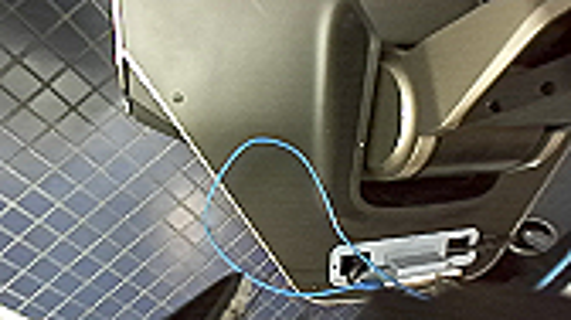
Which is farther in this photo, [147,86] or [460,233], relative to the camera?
[460,233]

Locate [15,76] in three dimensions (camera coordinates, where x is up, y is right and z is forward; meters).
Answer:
(0.150, -0.435, 0.495)

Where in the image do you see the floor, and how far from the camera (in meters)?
(59, 195), 0.577 meters

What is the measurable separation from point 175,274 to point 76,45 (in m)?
0.498

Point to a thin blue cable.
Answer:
(263, 141)

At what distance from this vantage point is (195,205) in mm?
658

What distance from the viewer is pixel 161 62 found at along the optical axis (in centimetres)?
26.9

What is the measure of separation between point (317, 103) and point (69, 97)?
1.510ft

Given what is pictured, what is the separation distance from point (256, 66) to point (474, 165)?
0.745 feet

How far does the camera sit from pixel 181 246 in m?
0.683

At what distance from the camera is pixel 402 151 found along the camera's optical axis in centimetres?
26.3

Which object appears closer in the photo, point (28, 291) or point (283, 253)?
point (283, 253)

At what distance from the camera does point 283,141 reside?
314 mm

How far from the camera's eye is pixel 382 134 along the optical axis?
0.934ft

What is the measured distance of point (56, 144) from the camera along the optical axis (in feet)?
1.791

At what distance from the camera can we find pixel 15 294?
616 mm

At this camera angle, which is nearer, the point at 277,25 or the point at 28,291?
the point at 277,25

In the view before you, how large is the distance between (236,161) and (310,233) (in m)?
0.121

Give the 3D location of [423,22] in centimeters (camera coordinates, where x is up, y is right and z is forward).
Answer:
(17.2, 16.7, 35.7)
